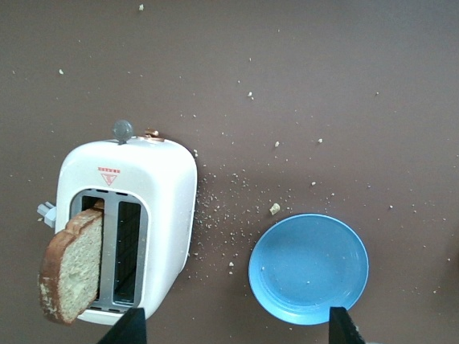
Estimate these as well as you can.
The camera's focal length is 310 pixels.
Aligning the fingers with the toaster seen at <130, 221>, as seen in the wrist camera, takes a vertical move of 1.1 cm up.
Relative to my fingers, the toaster seen at <130, 221> is on my left.
The fingertips would draw level with the toaster seen at <130, 221> after a forward move of 22.8 cm.
